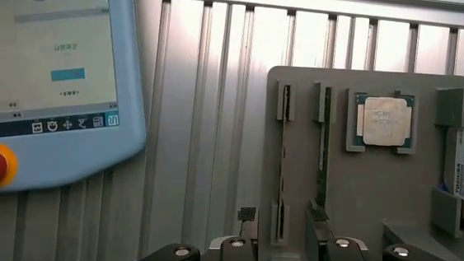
### Would the square silver processor chip make it through a 7 centimetres-wide passage?
yes

### please estimate depth for the square silver processor chip
Use cm. Leave out the unit.
29.0

